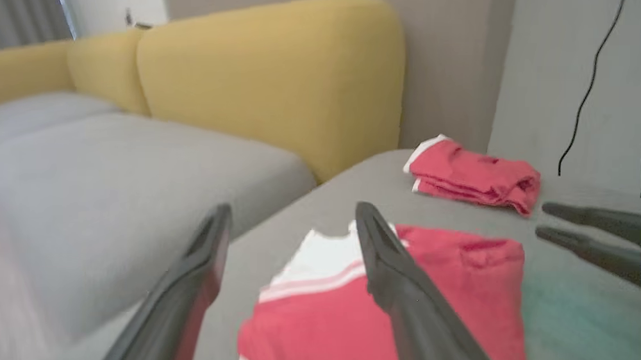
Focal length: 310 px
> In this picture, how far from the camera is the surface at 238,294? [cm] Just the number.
32.0
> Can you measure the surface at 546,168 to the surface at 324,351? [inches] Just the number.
38.3
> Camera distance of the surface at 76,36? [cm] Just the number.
251.8
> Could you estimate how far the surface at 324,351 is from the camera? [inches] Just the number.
9.8
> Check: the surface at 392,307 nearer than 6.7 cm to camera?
no
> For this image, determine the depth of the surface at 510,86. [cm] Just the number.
94.0
